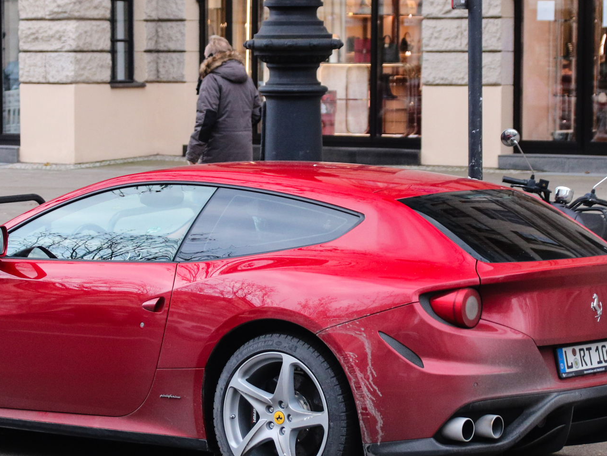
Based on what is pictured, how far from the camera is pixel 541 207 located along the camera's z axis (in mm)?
6394

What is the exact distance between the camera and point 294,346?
5.64 meters

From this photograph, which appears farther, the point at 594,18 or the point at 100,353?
the point at 594,18

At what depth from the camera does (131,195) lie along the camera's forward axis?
6.50m

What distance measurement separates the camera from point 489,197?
6.27m

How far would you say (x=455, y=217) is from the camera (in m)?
5.89

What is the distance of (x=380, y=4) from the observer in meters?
21.2

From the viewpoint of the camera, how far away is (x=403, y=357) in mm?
5433

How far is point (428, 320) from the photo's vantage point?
5.44 meters

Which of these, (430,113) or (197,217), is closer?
(197,217)

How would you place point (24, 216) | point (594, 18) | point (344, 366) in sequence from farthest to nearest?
point (594, 18) → point (24, 216) → point (344, 366)

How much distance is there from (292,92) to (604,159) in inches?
444

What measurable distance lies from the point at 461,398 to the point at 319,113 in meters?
3.95

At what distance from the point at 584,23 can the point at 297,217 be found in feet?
47.4

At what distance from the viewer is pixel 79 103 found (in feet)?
68.3

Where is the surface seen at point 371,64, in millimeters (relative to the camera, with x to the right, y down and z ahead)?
(955, -2312, 21397)

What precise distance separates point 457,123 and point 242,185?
46.3ft

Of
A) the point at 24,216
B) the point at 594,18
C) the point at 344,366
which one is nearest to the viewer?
the point at 344,366

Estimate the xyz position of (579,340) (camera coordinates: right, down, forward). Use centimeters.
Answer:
(104, 42, 575)

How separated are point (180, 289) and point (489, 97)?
1454 centimetres

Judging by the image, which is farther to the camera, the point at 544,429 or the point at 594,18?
the point at 594,18

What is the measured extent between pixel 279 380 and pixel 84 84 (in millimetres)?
15739

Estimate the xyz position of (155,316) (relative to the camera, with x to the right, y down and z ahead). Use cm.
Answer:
(-59, 35, 598)
